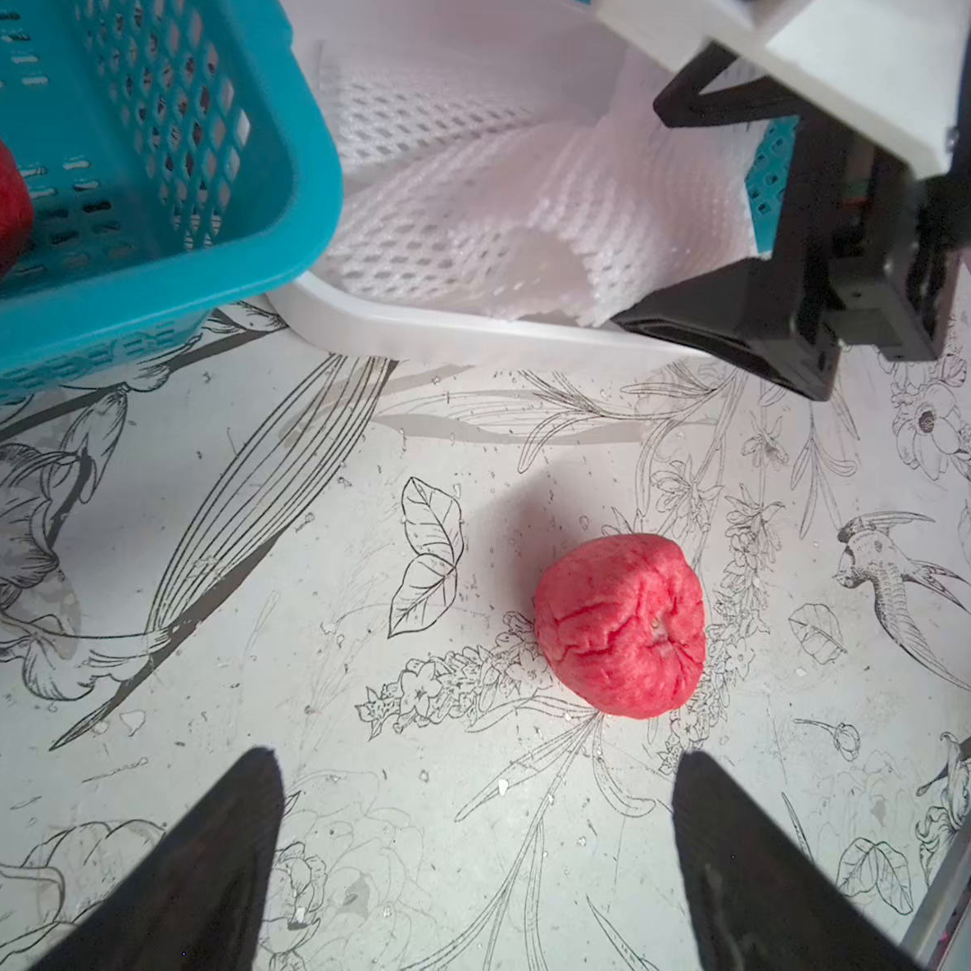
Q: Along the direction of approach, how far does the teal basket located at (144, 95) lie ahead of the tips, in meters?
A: 0.172
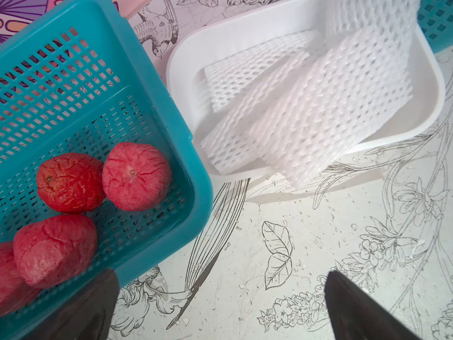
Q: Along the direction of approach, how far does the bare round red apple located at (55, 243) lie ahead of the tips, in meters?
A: 0.089
